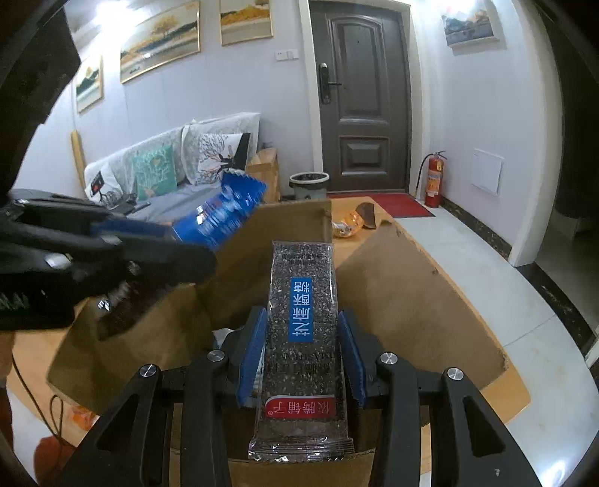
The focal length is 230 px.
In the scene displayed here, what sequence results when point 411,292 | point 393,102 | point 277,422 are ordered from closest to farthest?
point 277,422 < point 411,292 < point 393,102

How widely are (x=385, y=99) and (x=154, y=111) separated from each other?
204.9cm

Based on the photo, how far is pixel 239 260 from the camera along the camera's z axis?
19.6 cm

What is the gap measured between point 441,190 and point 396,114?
2.773ft

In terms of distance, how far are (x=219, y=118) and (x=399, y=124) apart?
5.343 ft

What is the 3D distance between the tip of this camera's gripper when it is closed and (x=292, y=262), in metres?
0.038

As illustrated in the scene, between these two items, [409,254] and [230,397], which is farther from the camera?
[409,254]

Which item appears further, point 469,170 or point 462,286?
point 469,170

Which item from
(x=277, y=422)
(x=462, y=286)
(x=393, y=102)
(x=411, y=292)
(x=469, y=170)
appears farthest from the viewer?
(x=393, y=102)

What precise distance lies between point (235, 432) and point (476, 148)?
1.982 meters

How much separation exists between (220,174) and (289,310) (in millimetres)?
1575

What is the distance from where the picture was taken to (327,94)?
1.622m

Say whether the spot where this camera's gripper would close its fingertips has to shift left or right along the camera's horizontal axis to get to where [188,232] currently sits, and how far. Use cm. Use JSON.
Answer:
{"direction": "left", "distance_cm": 5.3}

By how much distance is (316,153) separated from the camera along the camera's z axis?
5.736 feet

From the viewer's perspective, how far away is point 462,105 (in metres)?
1.163

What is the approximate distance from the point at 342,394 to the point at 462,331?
7.0cm

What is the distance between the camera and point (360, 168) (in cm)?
204.7

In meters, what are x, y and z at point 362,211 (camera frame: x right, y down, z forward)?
(0.172, -0.118, 0.600)

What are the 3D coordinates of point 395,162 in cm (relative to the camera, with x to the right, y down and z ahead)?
(96.9, -92.4, 202.3)

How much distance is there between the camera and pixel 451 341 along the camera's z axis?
95mm

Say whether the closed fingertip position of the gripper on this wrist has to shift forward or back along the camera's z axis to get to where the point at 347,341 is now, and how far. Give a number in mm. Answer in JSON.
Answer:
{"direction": "back", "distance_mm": 31}

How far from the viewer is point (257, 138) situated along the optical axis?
149.8cm

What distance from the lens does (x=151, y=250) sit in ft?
0.250

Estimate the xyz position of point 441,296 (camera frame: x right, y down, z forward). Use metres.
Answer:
(0.083, 0.024, 0.114)

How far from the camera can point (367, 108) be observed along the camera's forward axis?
172.8 cm

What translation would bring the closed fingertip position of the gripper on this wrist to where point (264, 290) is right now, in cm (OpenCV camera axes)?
(-3.3, -0.3, 8.7)
